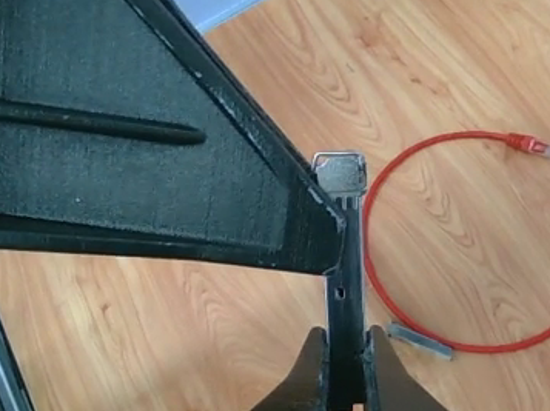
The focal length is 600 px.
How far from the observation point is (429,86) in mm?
561

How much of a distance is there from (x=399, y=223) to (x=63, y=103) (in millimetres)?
419

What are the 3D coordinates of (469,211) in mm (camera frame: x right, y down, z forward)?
(166, 5, 498)

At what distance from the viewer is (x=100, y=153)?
11.7 centimetres

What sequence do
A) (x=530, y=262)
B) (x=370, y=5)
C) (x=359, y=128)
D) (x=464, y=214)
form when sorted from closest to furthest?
1. (x=530, y=262)
2. (x=464, y=214)
3. (x=359, y=128)
4. (x=370, y=5)

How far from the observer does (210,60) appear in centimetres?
11.4

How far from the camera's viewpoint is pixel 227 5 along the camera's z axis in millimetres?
677

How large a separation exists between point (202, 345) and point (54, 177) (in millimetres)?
403

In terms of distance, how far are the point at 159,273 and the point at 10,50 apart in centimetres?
43.7

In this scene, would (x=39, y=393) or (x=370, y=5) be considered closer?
(x=39, y=393)

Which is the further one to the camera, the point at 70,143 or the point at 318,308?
the point at 318,308

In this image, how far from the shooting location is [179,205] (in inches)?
4.62

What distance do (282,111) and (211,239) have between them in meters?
0.48

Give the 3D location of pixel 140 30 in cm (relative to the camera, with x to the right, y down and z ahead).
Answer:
(-2.3, -3.1, 11.4)

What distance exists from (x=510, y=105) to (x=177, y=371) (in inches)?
14.79

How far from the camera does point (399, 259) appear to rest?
0.49 m

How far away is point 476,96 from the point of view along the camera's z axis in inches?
21.47

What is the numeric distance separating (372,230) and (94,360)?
261 mm

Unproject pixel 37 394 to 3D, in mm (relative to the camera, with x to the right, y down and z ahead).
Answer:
(-199, 160, 517)

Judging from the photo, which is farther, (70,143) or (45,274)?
(45,274)

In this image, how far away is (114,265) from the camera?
0.55 metres

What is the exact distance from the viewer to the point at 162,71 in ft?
0.38

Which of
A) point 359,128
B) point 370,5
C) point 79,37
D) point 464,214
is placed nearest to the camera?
point 79,37
